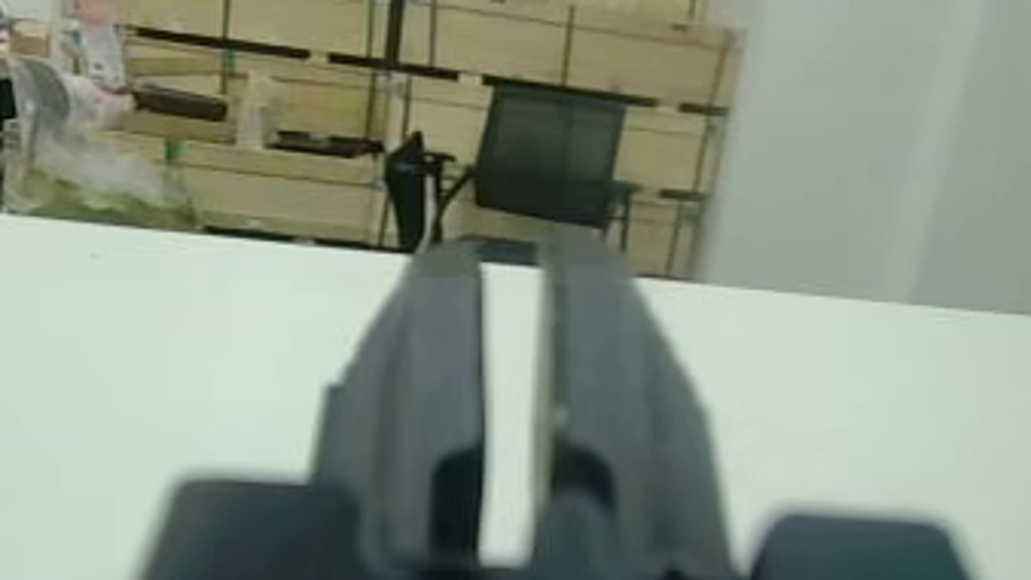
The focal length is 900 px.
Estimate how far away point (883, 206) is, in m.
3.162
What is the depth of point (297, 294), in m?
0.578
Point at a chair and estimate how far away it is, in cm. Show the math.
Position in the image: (556, 157)
Edge pixels: (530, 87), (530, 215)
Span in pixels = 215 - 87 = 128 px
Physical span ≈ 42.2 cm
Distance = focal length * physical span / span in pixels = 900 * 42.2 / 128 = 296.7 cm
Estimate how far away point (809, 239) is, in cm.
320.2
